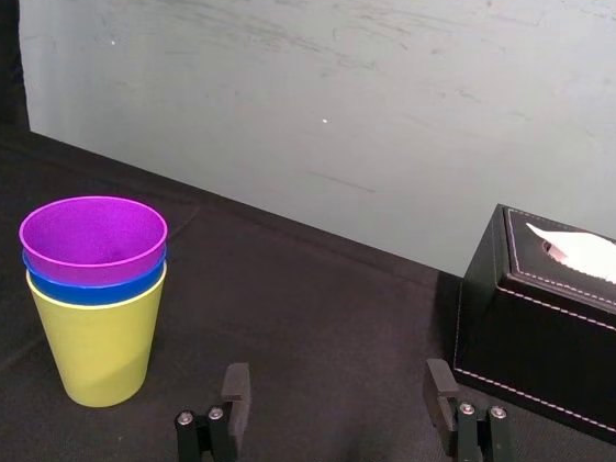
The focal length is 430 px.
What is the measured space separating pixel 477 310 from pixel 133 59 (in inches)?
28.11

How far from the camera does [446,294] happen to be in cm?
40.4

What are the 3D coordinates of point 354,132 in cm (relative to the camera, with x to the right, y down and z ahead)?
(7.1, -15.3, 67.3)

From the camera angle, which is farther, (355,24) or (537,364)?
(355,24)

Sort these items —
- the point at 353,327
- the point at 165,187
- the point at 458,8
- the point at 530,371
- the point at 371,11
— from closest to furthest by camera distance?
the point at 530,371 < the point at 353,327 < the point at 165,187 < the point at 458,8 < the point at 371,11

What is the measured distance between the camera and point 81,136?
0.864m

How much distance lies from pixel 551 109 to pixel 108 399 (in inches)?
23.79

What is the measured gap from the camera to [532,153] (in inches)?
23.61

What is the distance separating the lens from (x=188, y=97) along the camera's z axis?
0.747m

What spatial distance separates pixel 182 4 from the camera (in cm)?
68.7

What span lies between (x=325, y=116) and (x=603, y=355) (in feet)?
1.680

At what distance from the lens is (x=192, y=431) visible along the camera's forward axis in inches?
5.68

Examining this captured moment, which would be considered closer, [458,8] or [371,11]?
[458,8]

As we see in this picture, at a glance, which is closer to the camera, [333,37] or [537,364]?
[537,364]

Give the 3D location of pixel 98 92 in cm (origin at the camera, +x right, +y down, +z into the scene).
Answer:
(-39.2, -25.9, 80.8)

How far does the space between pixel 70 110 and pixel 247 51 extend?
40.9 centimetres

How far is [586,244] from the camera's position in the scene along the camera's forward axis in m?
0.308

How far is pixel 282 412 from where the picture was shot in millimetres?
260

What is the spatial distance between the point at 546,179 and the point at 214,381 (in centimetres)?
54.6

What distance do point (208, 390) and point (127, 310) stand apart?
3.50 inches

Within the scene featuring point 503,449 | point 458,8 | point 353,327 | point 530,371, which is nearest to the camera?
point 503,449

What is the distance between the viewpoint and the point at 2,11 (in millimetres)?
695

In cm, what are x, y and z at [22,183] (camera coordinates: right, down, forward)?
(-28.2, -4.7, 42.6)
